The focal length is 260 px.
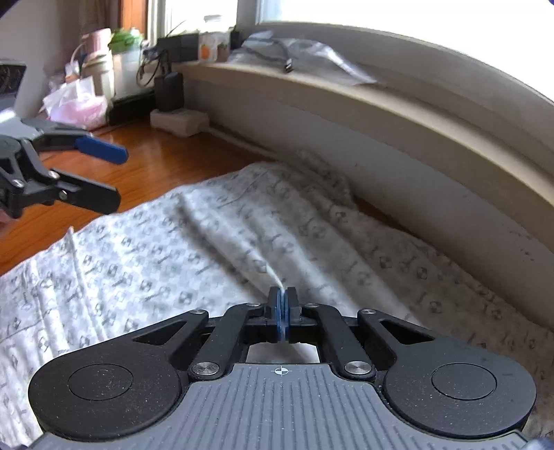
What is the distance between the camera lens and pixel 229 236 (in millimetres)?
207

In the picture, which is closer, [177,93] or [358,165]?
[358,165]

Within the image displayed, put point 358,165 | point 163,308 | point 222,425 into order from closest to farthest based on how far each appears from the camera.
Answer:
point 222,425 → point 163,308 → point 358,165

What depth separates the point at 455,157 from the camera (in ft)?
0.459

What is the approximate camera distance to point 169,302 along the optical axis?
0.165 metres

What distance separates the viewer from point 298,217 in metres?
0.217

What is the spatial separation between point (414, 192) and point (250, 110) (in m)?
0.237

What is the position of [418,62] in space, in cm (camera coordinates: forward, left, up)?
(22.3, -15.7, 19.5)

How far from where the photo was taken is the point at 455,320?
0.161 m

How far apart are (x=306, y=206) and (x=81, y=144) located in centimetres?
23.6

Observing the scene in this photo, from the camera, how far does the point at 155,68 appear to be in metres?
0.441

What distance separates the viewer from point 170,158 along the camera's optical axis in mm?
329

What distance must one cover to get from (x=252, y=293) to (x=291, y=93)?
0.179 meters

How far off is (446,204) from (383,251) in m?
0.071

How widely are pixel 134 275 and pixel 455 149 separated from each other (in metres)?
0.249

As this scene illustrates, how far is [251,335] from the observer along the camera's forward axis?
0.294 ft

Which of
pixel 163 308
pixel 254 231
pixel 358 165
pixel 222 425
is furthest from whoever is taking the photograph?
pixel 358 165

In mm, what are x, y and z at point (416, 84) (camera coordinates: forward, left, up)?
(241, -156, 172)

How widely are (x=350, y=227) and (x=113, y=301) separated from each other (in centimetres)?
20.0

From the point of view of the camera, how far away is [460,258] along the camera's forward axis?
7.68 inches

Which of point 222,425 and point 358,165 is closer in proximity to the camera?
point 222,425

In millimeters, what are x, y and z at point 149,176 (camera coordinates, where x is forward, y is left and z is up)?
(290, 167, 68)

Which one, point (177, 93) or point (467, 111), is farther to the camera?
point (177, 93)
